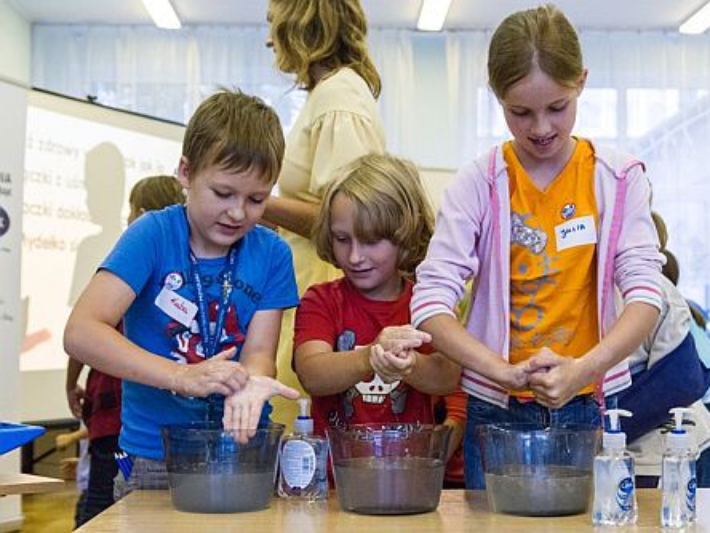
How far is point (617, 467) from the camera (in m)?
1.325
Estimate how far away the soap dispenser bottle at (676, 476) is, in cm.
133.5
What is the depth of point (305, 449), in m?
1.490
